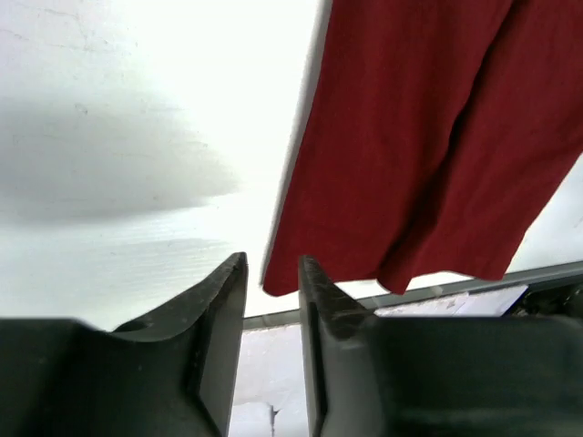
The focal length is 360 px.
Depth comparison between the point at (365, 188) and the point at (69, 15): which is farther?
A. the point at (365, 188)
B. the point at (69, 15)
A
Quick one: depth of the point at (118, 316)?
A. 1.66 meters
B. 0.40 meters
C. 0.20 meters
D. 0.81 meters
C
Depth to the point at (509, 66), please.
A. 0.18 meters
B. 0.04 meters
C. 0.08 meters
D. 0.02 meters
A
